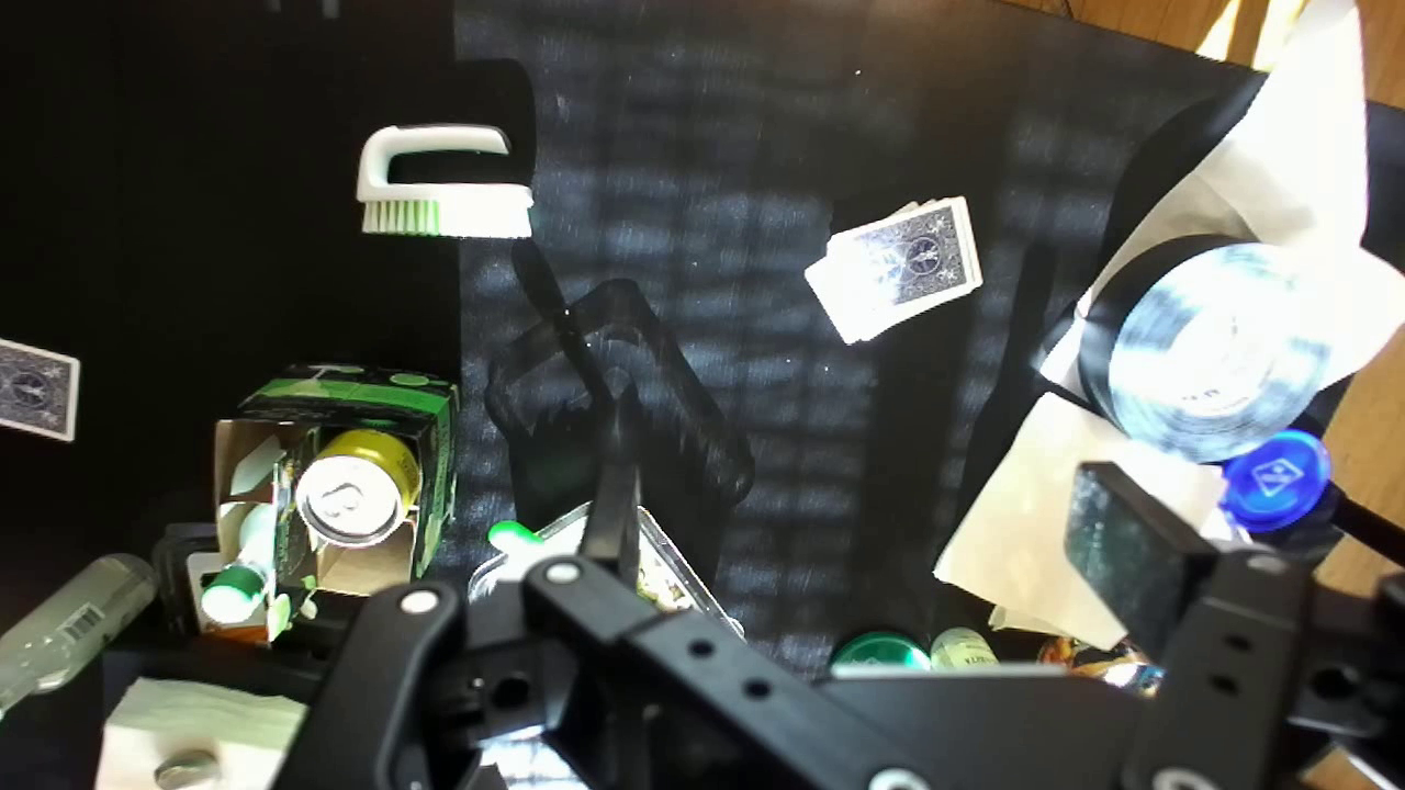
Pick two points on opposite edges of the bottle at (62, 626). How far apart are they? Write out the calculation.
Physical size ≈ 5.0 cm
Endpoints: (43, 603), (91, 660)
Apparent size = √((91 - 43)² + (660 - 603)²) = 75 px
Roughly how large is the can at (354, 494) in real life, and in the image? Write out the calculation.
Physical size ≈ 6.6 cm
Endpoints: (325, 537), (394, 437)
Apparent size = √((394 - 325)² + (537 - 437)²) = 121 px
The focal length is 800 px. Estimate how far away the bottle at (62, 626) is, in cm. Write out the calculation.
Depth = focal length × physical size / apparent size = 800 × 5.0 / 75 = 53.3 cm
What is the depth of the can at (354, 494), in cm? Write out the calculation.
Depth = focal length × physical size / apparent size = 800 × 6.6 / 121 = 43.6 cm
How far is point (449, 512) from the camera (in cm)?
59.1
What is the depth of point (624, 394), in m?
0.59
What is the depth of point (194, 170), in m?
0.53
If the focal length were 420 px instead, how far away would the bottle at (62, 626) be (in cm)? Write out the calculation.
Depth = focal length × physical size / apparent size = 420 × 5.0 / 75 = 28.0 cm
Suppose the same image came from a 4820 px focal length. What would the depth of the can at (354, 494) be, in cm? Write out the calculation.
Depth = focal length × physical size / apparent size = 4820 × 6.6 / 121 = 262.9 cm
